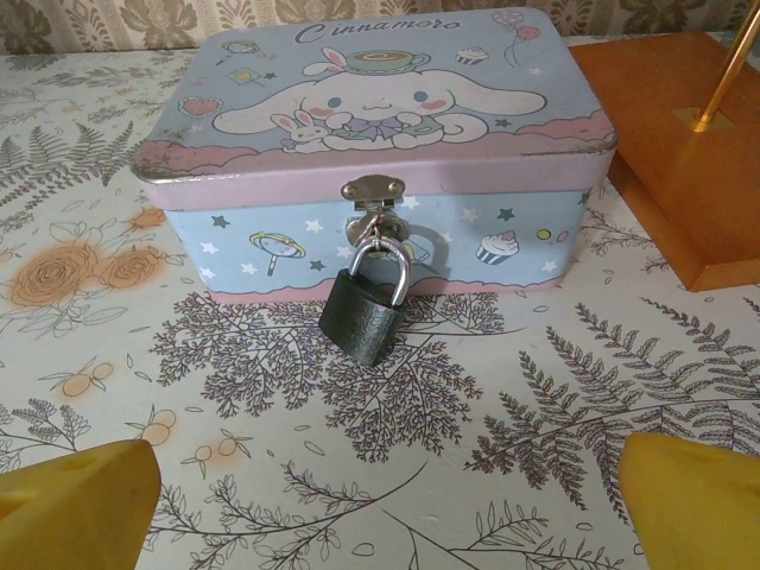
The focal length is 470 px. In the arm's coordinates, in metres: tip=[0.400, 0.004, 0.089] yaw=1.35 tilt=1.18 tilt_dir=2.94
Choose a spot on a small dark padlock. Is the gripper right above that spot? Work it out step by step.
Small dark padlock: at (362, 315)
Going straight down, the gripper lands at: (403, 551)
Offset right in the image ≈ -0.012 m
Offset up in the image ≈ 0.076 m
Image right, in the arm's axes = (cos(yaw), sin(yaw)) = (cos(1.35), sin(1.35)) = (0.219, 0.976)
Image up, in the arm's axes = (-sin(yaw), cos(yaw)) = (-0.976, 0.219)
Move = offset right × image right + offset up × image up = -0.012 × (0.219, 0.976) + 0.076 × (-0.976, 0.219) = (-0.077, 0.005) m
New position = tip + move = (0.400, 0.004) + (-0.077, 0.005) = (0.323, 0.009) m
Distance to move = √((-0.077)² + 0.005²) = 0.077 m
Lined up (within 0.02 m)? 0.077 ≥ 0.02, so no
